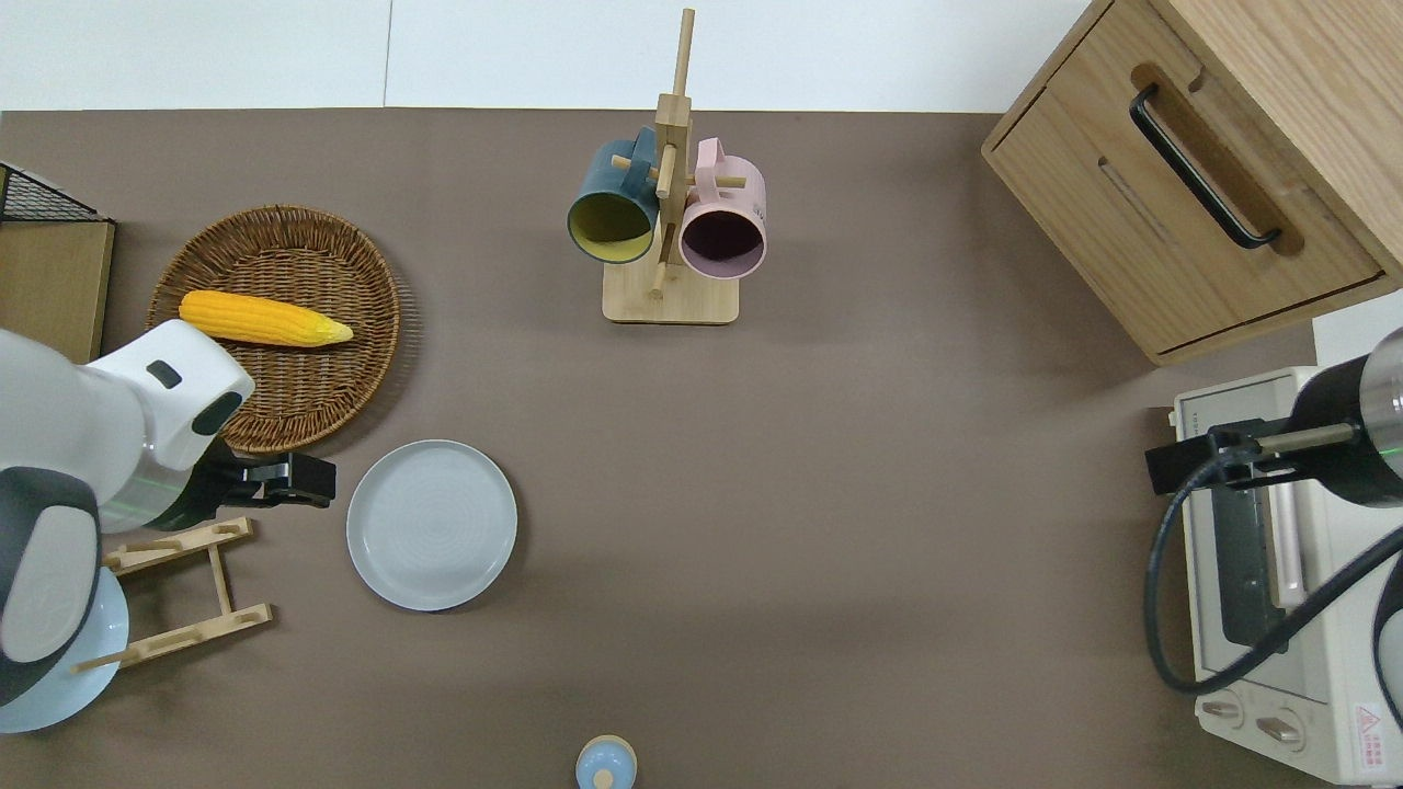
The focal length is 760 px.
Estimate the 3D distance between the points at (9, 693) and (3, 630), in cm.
3.5
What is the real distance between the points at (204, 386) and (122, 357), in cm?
5.0
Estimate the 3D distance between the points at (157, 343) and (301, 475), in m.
0.130
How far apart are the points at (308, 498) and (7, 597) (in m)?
0.257
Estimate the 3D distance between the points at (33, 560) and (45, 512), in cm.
2.1
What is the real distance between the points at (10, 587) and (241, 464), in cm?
20.3
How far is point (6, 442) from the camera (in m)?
0.332
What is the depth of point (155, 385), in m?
0.438
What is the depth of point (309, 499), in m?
0.577
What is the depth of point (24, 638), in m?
0.332
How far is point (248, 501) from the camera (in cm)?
54.2
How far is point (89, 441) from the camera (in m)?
0.379
